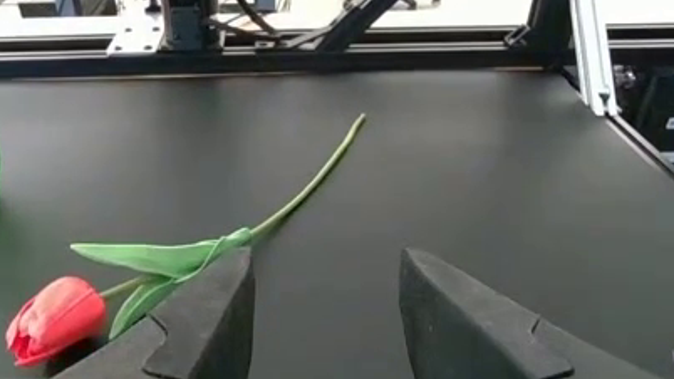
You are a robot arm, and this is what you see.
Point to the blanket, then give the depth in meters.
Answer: blanket not visible
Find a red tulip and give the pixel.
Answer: x=59, y=316
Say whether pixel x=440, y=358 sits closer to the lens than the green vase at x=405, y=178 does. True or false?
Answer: no green vase in this image
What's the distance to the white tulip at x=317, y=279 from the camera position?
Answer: not visible
